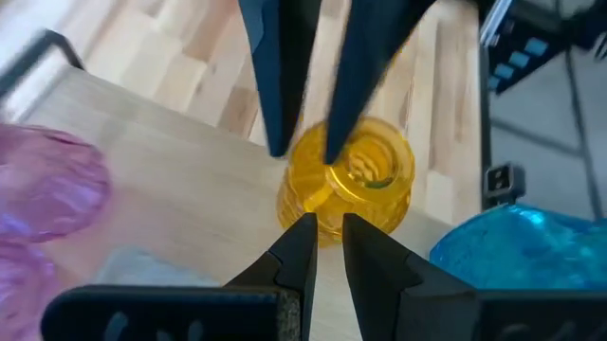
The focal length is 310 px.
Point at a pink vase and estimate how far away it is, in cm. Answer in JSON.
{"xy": [53, 170], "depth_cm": 13.9}
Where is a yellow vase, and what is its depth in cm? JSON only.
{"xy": [351, 190], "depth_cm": 12.5}
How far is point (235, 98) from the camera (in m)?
0.42
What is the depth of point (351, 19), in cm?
8.9
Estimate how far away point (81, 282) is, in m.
0.18
